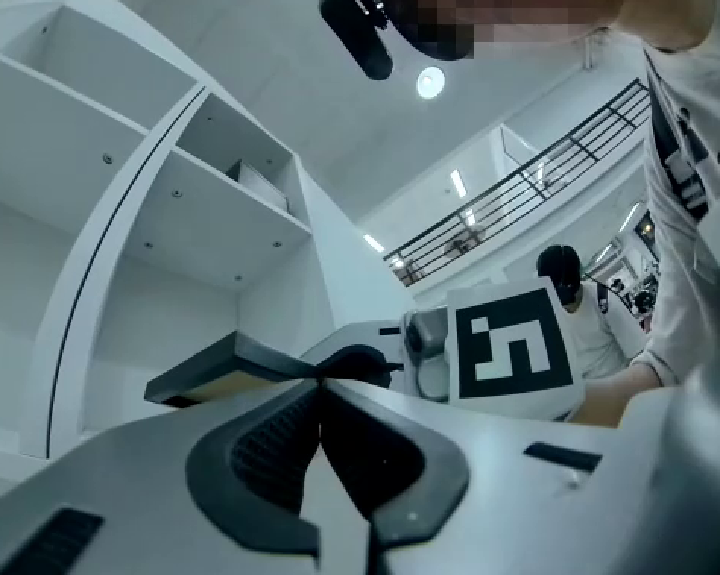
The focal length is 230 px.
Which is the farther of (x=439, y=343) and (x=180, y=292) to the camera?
(x=180, y=292)

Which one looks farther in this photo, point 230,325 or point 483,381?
point 230,325

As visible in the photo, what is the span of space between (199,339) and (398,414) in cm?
43.7

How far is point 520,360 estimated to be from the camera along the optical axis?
0.304ft

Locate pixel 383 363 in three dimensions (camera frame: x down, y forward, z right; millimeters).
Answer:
(50, 149, 16)

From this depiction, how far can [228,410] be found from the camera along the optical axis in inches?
2.60

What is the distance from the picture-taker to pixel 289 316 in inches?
16.28

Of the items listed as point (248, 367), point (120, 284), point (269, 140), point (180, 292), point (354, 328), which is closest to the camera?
point (248, 367)

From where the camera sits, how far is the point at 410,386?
128 mm

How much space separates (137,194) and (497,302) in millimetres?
301

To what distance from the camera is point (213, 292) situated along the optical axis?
0.445 m

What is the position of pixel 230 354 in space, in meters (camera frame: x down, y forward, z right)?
(0.033, 0.095, -0.060)

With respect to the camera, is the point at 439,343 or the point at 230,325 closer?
the point at 439,343

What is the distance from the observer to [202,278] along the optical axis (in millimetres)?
426

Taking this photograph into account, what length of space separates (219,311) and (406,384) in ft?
1.476

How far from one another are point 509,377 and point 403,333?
2.60 inches

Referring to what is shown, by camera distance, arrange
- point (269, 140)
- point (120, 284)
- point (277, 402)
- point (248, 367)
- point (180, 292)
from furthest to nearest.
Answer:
point (269, 140)
point (180, 292)
point (120, 284)
point (248, 367)
point (277, 402)

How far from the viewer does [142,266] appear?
316 millimetres

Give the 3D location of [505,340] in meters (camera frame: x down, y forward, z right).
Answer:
(0.025, 0.099, 0.067)

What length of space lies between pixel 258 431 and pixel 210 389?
0.070m

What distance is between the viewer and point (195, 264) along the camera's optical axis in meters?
0.391

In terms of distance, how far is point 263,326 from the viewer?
43.8 cm

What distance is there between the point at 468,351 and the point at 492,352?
0.44 inches
